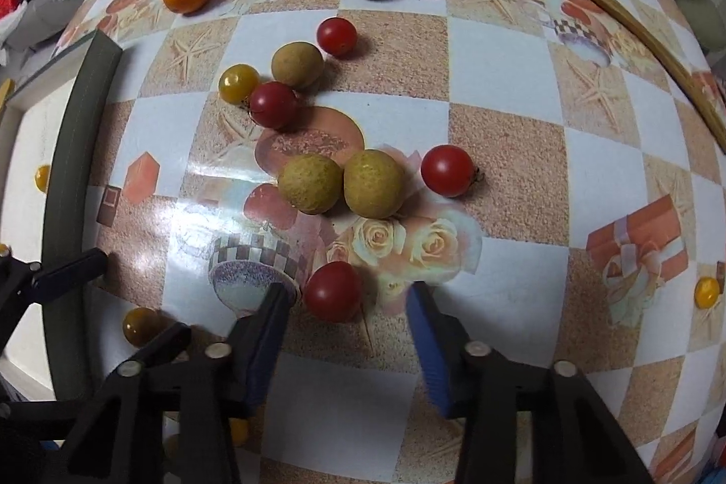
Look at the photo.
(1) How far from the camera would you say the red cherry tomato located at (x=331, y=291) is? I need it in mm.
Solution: 113 millimeters.
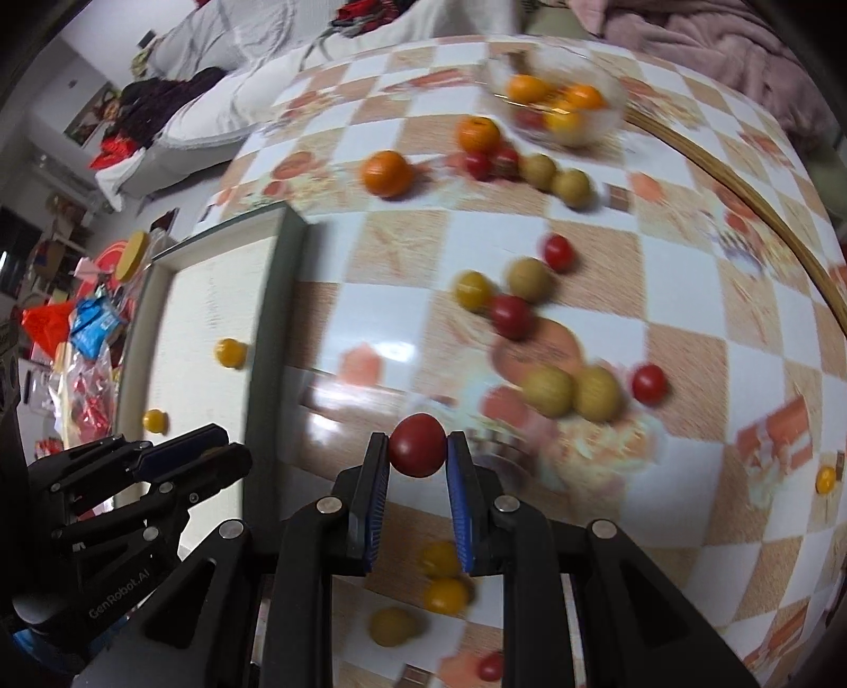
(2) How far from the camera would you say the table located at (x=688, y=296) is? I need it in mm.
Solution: 149 millimeters.
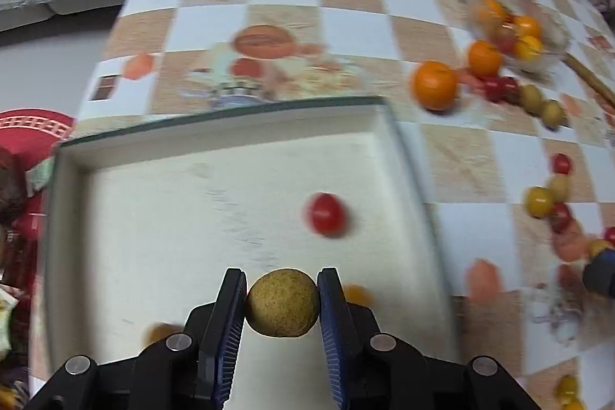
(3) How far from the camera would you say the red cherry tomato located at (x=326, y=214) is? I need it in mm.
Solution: 179 millimeters.
